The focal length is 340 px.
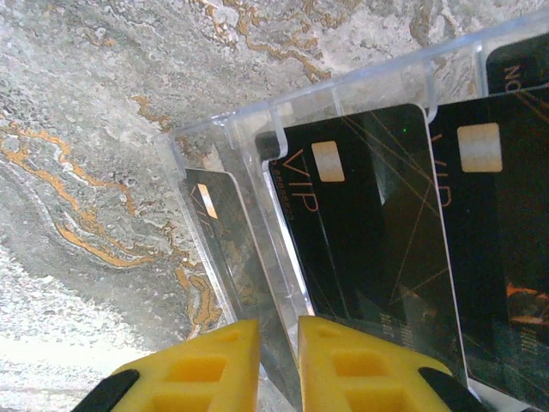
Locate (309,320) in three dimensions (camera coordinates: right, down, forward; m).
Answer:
(0.009, 0.030, 0.086)

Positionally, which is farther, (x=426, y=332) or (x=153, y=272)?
(x=153, y=272)

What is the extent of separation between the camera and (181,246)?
0.132 m

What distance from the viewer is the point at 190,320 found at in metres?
0.139

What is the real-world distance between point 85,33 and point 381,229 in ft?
0.361

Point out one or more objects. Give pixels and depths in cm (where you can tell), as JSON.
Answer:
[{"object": "clear tray", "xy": [257, 106]}, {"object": "credit cards", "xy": [368, 249], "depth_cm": 9.1}]

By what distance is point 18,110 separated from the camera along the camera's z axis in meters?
0.107

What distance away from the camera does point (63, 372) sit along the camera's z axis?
0.129 m

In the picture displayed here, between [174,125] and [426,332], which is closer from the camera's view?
[426,332]

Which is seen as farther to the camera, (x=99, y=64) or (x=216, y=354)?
(x=99, y=64)

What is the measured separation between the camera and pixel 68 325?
0.125 meters

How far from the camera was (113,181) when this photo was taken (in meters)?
0.119

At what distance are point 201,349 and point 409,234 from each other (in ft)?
0.181

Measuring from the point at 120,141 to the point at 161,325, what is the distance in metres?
0.075

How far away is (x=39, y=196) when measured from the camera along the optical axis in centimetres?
11.4

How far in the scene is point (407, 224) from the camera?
0.080m

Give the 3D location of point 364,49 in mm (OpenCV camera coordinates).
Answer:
(36, -64, 136)

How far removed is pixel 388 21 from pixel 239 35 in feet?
0.205
